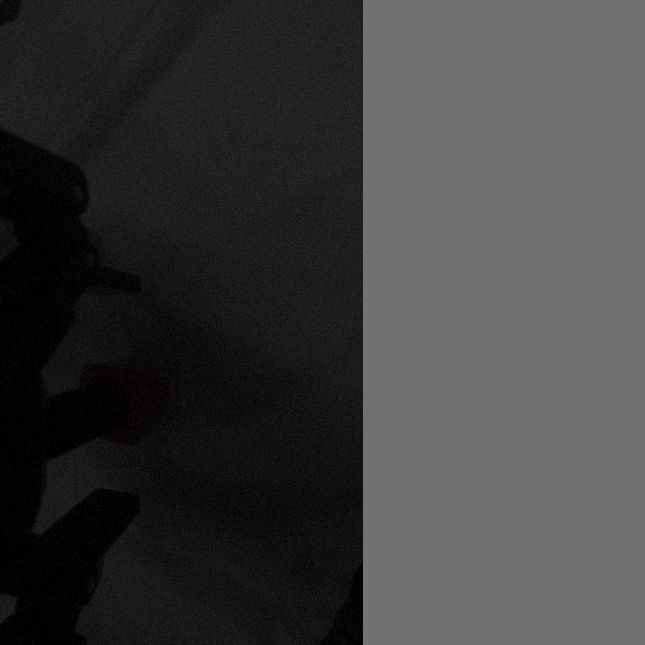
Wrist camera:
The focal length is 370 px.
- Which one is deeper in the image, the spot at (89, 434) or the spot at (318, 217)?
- The spot at (318, 217)
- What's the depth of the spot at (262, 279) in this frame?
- 0.159 m
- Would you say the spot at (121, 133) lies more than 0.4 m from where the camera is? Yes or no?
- No
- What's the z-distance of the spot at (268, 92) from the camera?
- 0.160 m
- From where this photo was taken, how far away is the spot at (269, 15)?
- 0.160 m
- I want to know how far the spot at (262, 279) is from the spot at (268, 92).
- 0.081 m
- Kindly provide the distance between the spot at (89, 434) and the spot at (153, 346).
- 0.066 m
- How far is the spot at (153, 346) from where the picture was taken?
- 0.173 m
